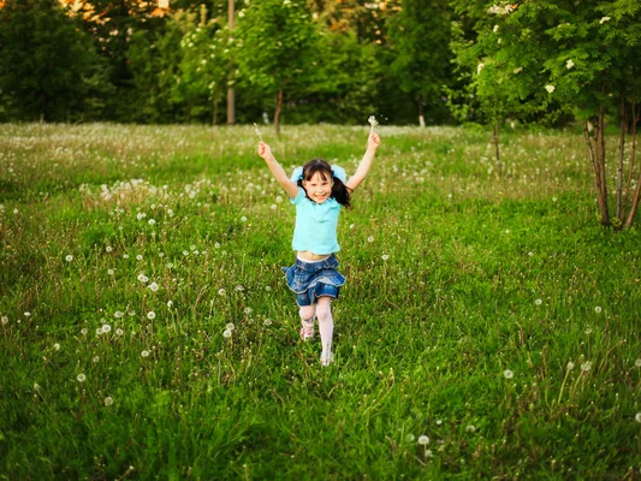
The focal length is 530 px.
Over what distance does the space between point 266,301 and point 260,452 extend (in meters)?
2.02

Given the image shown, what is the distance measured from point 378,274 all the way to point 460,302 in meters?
0.91

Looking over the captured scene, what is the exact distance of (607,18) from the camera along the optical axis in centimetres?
581

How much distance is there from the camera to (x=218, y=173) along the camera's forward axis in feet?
39.0

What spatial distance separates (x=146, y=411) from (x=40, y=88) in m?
35.6

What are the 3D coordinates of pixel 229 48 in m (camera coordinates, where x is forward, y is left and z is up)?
(21.58, 3.71, 7.78)

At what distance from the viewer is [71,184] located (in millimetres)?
9969

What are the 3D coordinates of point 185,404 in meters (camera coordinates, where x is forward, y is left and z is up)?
(3.51, 0.89, -1.08)

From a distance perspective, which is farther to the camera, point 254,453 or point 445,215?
point 445,215

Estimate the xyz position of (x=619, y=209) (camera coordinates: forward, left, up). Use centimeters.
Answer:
(713, -397, 41)

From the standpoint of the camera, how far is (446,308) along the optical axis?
4.95 m

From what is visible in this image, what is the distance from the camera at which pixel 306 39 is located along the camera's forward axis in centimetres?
1817

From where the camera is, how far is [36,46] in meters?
32.3

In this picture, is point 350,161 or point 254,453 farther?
point 350,161

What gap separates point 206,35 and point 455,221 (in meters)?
24.4

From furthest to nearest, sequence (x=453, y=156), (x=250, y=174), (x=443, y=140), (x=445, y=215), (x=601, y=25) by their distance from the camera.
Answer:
1. (x=443, y=140)
2. (x=453, y=156)
3. (x=250, y=174)
4. (x=445, y=215)
5. (x=601, y=25)

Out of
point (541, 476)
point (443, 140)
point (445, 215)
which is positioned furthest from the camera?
point (443, 140)

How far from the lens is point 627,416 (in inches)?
135

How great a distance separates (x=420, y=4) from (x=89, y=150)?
28.3 meters

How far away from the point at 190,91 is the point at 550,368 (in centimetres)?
3318

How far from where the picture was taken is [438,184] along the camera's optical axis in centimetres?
978

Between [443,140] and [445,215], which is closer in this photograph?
[445,215]

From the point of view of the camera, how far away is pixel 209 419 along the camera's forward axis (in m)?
3.30
